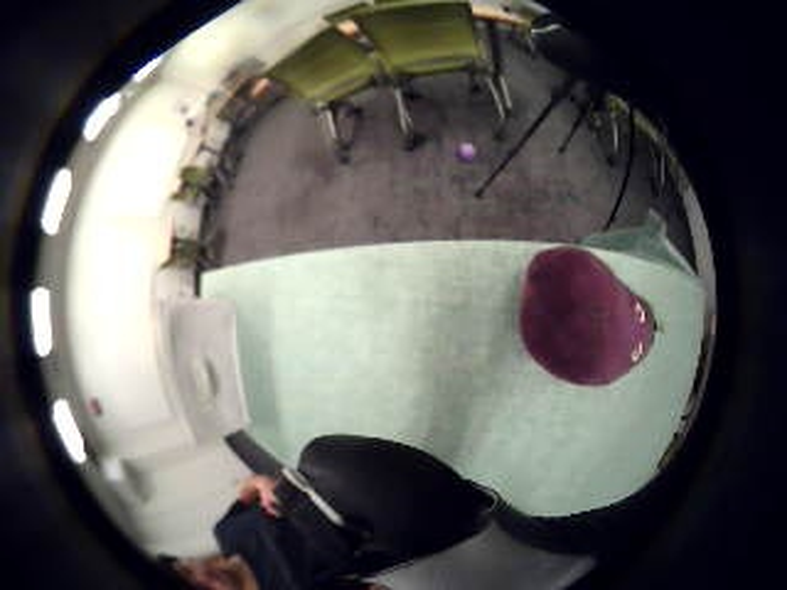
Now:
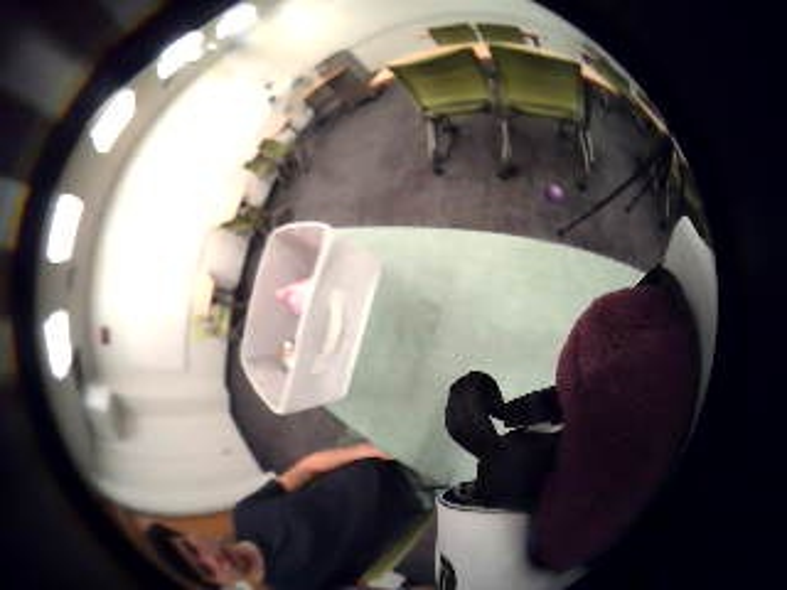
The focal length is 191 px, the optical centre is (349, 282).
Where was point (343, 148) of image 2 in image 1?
[258, 157]
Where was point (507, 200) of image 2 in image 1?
[415, 173]
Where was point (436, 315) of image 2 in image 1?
[276, 352]
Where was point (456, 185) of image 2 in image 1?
[362, 170]
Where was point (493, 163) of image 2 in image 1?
[397, 137]
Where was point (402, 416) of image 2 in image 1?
[285, 439]
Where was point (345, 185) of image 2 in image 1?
[264, 195]
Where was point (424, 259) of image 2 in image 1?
[259, 297]
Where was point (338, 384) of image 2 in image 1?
[235, 415]
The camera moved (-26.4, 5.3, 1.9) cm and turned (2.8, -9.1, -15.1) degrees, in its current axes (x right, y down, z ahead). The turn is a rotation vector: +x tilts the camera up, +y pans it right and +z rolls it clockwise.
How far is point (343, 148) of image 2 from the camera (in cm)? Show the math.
Same point in image 1: (258, 157)
Lens distortion: too large to triangulate
Depth by eye ≈ 189.4 cm
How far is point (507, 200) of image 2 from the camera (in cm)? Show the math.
Same point in image 1: (415, 173)
Lens distortion: too large to triangulate
Depth by eye ≈ 80.2 cm
